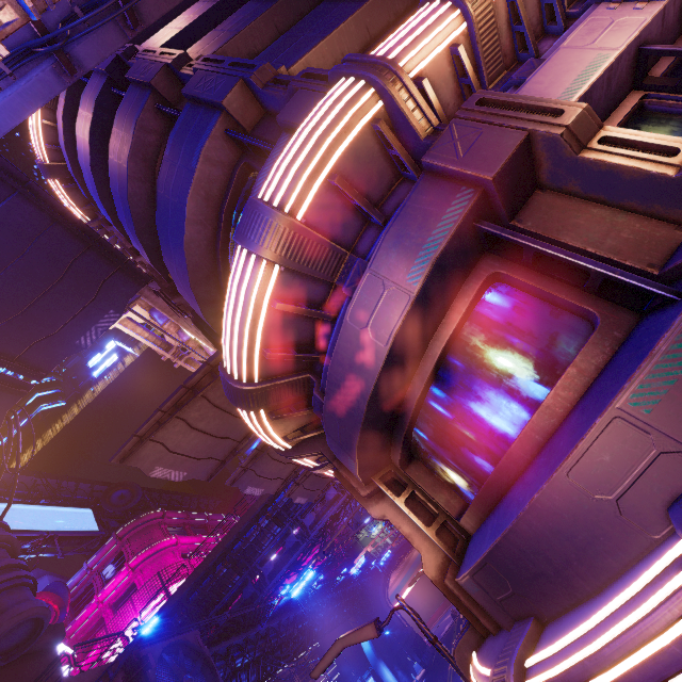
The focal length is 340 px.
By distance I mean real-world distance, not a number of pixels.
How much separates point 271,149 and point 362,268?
252 cm

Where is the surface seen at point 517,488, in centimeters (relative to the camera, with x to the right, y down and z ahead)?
(163, 137, 316)

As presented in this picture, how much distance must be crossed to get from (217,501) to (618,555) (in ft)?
283

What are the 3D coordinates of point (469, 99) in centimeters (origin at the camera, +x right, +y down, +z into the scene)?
(124, -233, 329)

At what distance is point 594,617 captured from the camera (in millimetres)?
2266

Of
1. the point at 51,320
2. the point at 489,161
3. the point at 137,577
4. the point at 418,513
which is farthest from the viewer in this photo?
the point at 137,577

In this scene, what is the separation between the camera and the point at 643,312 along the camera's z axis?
8.80 ft

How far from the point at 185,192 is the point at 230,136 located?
1.20 metres

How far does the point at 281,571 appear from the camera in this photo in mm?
27750

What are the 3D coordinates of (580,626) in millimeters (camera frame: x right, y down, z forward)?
(1651, 1967, 2354)

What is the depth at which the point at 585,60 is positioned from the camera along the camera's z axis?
367cm

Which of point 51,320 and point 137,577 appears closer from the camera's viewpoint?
point 51,320

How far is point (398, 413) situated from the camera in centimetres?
423

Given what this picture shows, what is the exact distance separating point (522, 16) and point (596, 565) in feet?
20.0

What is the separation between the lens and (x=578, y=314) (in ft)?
10.2

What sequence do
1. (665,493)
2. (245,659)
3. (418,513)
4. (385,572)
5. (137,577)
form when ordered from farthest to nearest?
(385,572) → (137,577) → (245,659) → (418,513) → (665,493)

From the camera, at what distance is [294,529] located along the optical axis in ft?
95.2

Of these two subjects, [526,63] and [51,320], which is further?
[51,320]

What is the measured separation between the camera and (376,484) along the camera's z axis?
5.19m

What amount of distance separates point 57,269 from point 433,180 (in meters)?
9.39

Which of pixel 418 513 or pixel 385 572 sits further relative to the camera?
pixel 385 572

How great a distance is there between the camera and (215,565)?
2848 cm

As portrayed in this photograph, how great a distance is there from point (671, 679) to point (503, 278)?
2.93 metres
